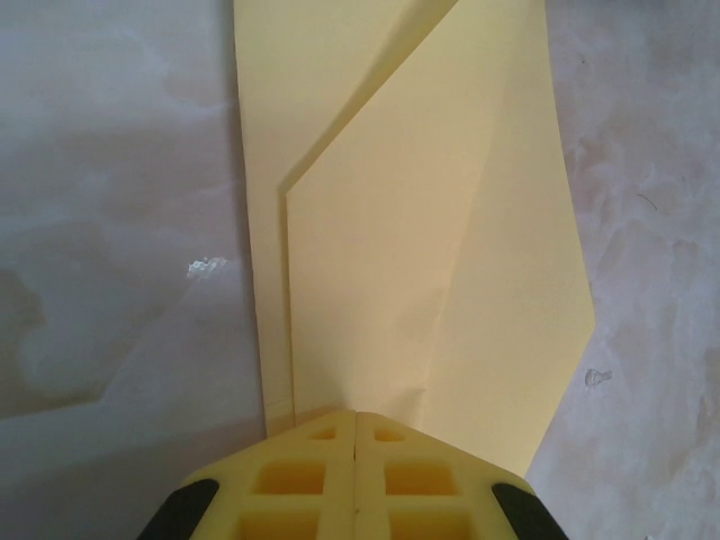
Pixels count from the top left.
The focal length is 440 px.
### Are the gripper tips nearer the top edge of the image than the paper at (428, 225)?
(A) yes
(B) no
(B) no

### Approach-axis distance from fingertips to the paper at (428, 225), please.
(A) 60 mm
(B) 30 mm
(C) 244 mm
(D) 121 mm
(B) 30 mm

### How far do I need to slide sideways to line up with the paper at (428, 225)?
right: 17 mm

